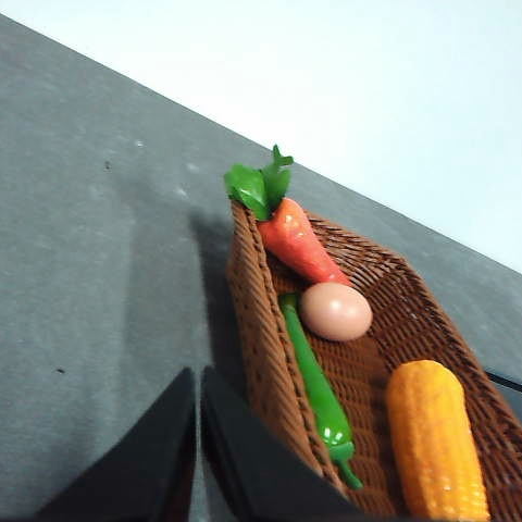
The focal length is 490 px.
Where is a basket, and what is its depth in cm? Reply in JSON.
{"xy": [411, 328], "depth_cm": 41.7}
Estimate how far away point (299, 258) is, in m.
0.401
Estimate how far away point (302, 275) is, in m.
0.419
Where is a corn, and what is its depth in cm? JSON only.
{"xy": [437, 462], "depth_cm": 27.1}
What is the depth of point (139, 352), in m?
0.302
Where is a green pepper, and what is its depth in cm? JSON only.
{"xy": [332, 419], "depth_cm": 26.2}
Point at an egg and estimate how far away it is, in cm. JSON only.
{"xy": [334, 310], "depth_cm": 36.9}
